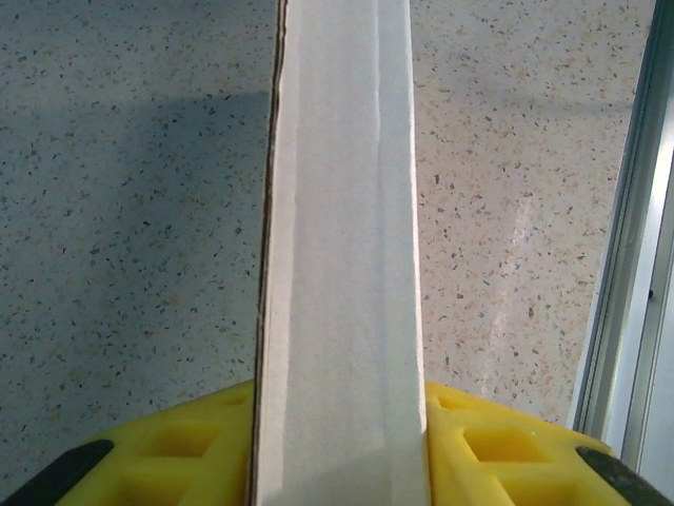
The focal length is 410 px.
How far into the scene is the box at (x=339, y=264), counting from the camera?
7 centimeters
Identify whichever of pixel (x=612, y=346) and pixel (x=541, y=58) lies farther from the camera.
pixel (x=541, y=58)
depth from camera for pixel (x=112, y=86)
23 centimeters
Please identify which of pixel (x=354, y=156) and pixel (x=579, y=72) is nearest the camera.
pixel (x=354, y=156)
Distance of pixel (x=258, y=151) from the lens?
22 centimeters
